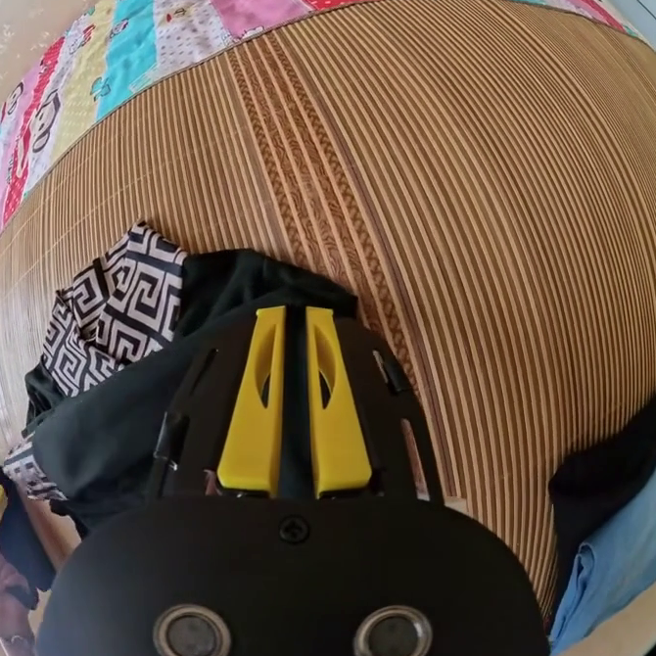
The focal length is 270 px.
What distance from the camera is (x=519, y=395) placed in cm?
18.2

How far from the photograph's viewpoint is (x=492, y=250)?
18.2 centimetres

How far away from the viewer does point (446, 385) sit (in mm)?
191

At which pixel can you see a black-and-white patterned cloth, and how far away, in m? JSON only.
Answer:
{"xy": [117, 304], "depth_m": 0.205}

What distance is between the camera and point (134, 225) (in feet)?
0.667

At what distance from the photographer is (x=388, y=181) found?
189 mm

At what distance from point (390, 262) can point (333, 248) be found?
0.043 m

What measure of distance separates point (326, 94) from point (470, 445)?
31.7 centimetres

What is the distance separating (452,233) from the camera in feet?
0.606

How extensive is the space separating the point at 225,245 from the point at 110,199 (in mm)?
171

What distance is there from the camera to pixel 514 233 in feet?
0.581

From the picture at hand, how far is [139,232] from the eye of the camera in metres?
0.204

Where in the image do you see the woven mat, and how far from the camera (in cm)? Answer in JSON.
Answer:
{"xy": [509, 210], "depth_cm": 17.6}

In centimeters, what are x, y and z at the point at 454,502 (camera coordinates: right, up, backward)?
(11.1, -14.6, -19.4)

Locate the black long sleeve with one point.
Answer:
(117, 426)

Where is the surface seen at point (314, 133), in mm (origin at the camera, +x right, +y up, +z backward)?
(-7, 162, -195)

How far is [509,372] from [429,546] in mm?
181
